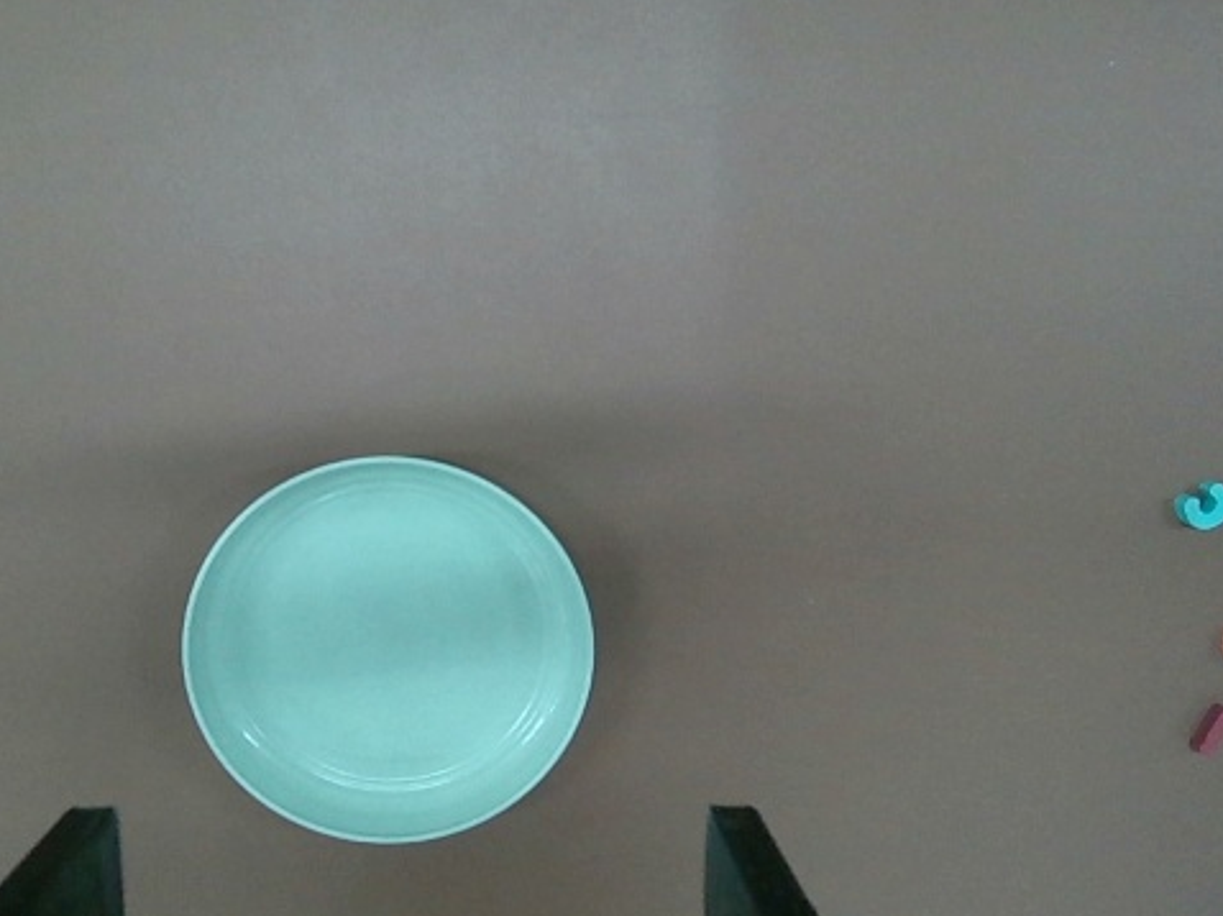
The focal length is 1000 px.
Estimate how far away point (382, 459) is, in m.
0.46
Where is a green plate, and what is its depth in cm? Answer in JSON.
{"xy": [387, 648], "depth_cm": 49.7}
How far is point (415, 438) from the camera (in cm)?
48.3
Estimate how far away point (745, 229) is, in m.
0.47
